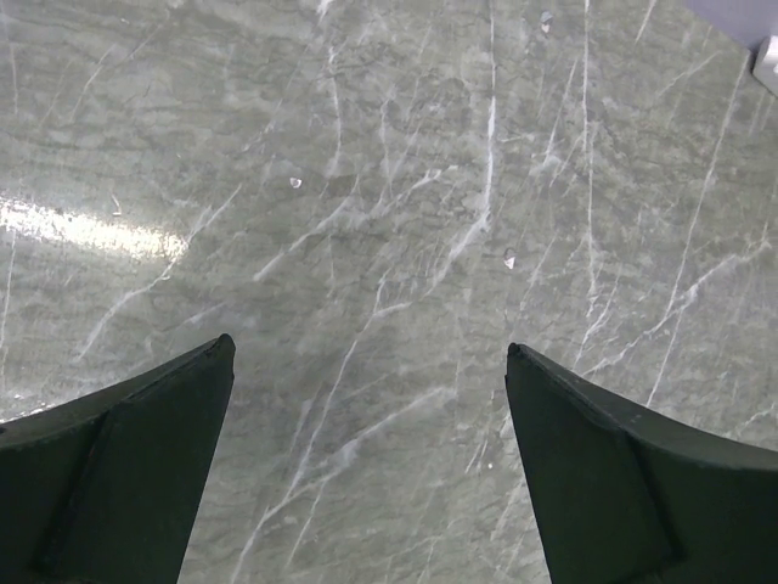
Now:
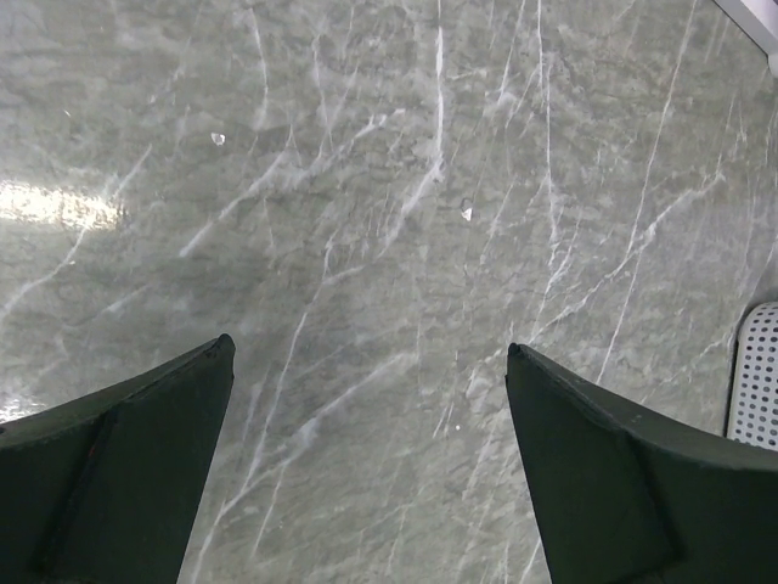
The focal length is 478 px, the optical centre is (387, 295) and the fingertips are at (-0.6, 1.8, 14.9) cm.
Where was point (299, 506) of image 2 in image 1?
[334, 523]
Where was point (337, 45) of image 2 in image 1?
[402, 109]
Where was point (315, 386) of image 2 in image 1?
[359, 409]
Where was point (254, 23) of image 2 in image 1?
[334, 89]
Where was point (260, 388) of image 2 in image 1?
[310, 405]
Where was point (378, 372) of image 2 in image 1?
[418, 403]
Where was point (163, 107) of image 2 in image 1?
[254, 154]
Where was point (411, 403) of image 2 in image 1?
[446, 436]
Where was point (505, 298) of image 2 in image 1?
[542, 344]
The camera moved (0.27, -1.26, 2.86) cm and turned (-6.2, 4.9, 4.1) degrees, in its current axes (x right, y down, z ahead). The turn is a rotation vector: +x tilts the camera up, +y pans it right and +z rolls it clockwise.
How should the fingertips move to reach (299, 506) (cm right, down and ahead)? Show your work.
In image 1: (334, 523)
Lens distortion: small
Corrected for the turn = (334, 523) rotated by (6.2, -4.9, -4.1) degrees = (310, 469)
Parallax in y = 469 - 506 = -37 px
Pixels from centre = 469 - 295 = 174 px
Depth = (focal length * move down - pixels from centre * move ahead) / parallax = (478 * (-1.26) - 174 * 2.86) / (-37) = (-602.28 - 497.64) / (-37) = -1099.92 / (-37) = 29.7 cm
Right of the camera ~ -5.5 cm
Down from the camera ~ 13.3 cm
Offset = (right, down, depth) - fingertips = (-5.5, 13.3, 29.7) - (-0.6, 1.8, 14.9) = (-4.9, 11.5, 14.8) cm
Between the fingers? no
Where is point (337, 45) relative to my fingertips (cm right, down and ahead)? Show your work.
In image 1: (402, 109)
Lens distortion: small
Corrected for the turn = (402, 109) rotated by (6.2, -4.9, -4.1) degrees = (345, 47)
Parallax in x = 345 - 337 = 8 px, too small to triangulate
Depth by eye ~ 28.5 cm
Right of the camera = (x - centre x) * depth / focal length = (337 - 387) * 28.5 / 478 = -3.0 cm
Down from the camera = (y - centre y) * depth / focal length = (45 - 295) * 28.5 / 478 = -14.9 cm
Offset = (right, down, depth) - fingertips = (-3.0, -14.9, 28.5) - (-0.6, 1.8, 14.9) = (-2.4, -16.7, 13.6) cm
Between the fingers? no
